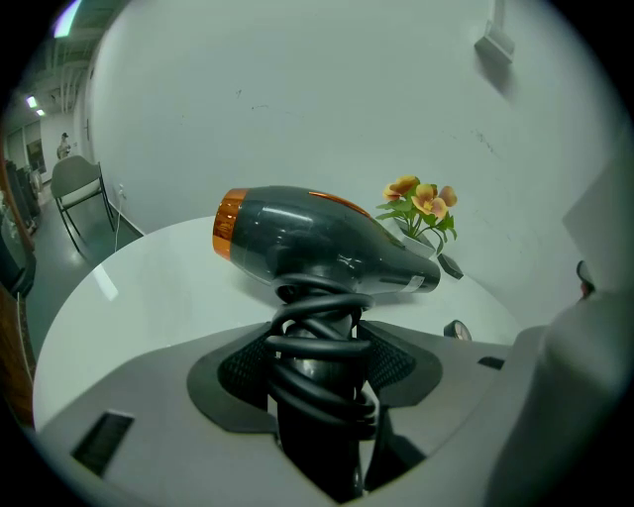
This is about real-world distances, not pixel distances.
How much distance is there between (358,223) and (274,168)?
32.6cm

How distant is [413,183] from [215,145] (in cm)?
49.7

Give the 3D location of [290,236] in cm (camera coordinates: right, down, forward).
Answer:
(-1.8, -1.1, 9.9)

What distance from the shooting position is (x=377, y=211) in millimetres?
339

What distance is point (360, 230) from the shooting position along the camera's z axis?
105 mm

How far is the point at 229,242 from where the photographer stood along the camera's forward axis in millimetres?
108

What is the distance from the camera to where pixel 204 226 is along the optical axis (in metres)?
0.20

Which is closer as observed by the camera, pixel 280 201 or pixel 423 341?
pixel 423 341

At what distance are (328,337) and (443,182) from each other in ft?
1.28

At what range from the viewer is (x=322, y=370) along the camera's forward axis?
75mm

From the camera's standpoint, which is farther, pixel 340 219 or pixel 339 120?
pixel 339 120

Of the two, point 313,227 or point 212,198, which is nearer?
point 313,227

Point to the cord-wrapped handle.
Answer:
(315,374)

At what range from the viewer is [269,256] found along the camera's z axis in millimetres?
104

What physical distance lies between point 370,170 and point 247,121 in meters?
0.32

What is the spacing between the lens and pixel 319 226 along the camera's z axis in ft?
0.32

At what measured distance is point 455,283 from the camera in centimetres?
28.9

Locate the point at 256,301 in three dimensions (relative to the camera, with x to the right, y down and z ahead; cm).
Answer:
(-6.3, 5.1, 14.4)
